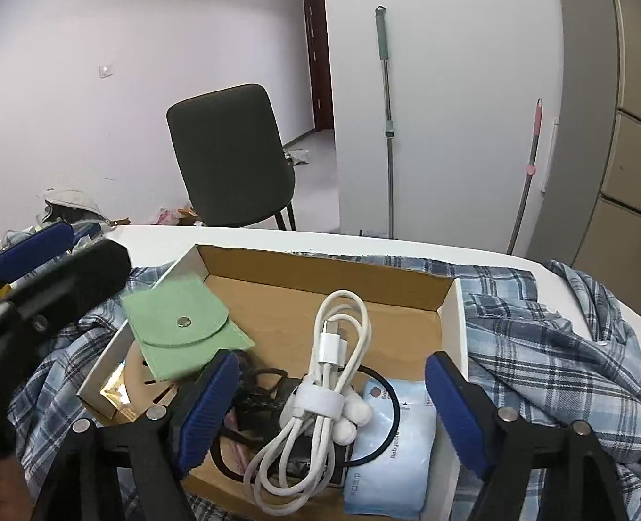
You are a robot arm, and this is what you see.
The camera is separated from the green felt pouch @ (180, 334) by 0.163 meters.
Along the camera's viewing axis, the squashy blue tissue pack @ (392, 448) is 0.122 meters out.
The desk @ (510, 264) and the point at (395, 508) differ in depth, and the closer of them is the point at (395, 508).
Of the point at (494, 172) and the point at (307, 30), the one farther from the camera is the point at (307, 30).
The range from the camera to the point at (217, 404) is 0.085 meters.
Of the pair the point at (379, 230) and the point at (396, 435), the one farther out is the point at (379, 230).
